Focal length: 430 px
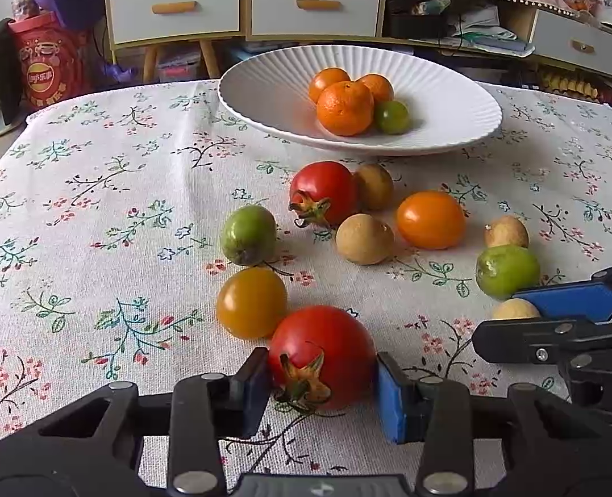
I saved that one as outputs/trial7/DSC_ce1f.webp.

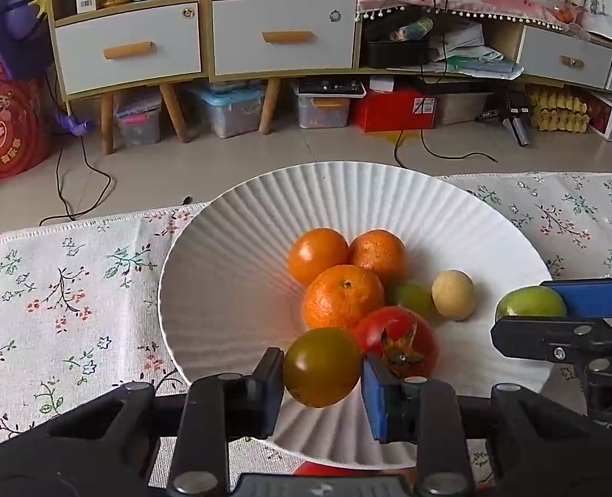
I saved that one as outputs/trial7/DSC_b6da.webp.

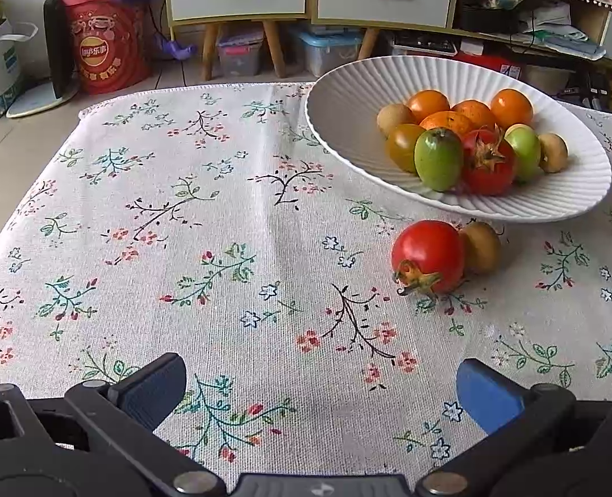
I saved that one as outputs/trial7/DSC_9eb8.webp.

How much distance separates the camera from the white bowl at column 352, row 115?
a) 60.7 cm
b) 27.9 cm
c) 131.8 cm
b
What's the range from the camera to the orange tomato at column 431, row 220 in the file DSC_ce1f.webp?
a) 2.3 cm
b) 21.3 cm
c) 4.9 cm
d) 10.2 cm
b
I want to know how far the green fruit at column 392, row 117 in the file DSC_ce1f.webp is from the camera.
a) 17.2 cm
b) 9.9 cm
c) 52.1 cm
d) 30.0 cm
d
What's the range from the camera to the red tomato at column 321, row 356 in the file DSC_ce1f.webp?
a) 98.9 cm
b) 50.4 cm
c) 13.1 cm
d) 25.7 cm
c
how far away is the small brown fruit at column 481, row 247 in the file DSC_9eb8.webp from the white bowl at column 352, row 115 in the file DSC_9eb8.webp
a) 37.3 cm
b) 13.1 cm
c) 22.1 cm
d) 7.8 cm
b
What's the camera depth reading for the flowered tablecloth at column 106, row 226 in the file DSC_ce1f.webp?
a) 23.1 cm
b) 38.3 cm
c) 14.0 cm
a
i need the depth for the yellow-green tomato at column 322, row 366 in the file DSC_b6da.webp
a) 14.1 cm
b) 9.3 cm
a
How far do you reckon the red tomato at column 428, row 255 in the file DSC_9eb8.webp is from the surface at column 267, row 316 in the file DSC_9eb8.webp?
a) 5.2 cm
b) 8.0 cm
b
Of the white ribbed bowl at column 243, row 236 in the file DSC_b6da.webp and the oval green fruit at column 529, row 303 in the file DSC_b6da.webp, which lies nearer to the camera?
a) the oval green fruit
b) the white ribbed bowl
a
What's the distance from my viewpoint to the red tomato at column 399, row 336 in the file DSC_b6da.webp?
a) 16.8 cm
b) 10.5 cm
a
